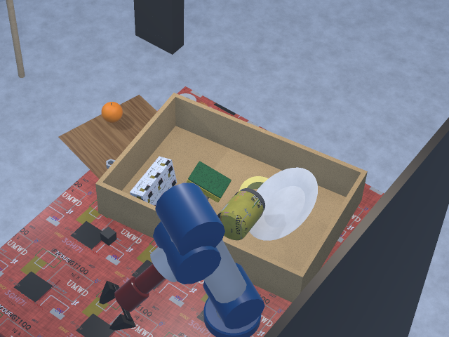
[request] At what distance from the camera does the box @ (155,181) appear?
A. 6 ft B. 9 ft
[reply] B.
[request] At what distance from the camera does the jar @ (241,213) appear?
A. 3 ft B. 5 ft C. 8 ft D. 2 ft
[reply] C.
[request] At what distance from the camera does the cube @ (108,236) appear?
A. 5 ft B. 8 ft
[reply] B.
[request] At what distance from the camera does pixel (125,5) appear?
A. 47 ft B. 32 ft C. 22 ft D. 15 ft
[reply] D.
